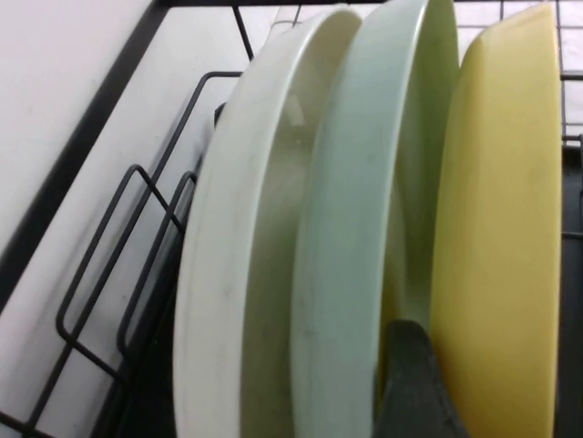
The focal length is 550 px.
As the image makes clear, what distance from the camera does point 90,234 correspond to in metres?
0.292

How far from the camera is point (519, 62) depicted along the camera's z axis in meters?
0.127

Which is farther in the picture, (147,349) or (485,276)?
(147,349)

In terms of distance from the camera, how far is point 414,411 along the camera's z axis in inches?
3.17

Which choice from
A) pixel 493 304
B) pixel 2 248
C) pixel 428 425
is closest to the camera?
pixel 428 425

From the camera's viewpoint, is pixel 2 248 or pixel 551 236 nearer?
pixel 551 236

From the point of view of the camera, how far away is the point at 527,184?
0.357 feet

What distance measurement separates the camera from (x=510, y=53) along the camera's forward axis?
0.132 meters

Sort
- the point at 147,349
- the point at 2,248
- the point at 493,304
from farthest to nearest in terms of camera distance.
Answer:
the point at 147,349
the point at 2,248
the point at 493,304

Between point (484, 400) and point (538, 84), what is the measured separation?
0.219 ft

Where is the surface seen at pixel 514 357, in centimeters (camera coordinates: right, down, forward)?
(4.0, 2.4, 10.1)

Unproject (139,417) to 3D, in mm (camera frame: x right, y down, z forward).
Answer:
(-83, 104, 302)

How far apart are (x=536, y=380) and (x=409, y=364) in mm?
24

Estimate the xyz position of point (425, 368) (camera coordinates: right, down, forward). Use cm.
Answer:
(2.2, 2.4, 9.3)

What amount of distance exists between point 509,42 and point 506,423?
0.288 ft

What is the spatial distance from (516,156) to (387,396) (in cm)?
5.7

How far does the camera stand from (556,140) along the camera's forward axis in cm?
11.0

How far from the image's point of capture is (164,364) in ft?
1.049

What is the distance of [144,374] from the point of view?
318 mm

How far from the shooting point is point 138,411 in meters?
0.304

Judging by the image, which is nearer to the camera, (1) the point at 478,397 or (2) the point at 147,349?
(1) the point at 478,397

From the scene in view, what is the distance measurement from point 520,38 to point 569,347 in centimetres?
19.9
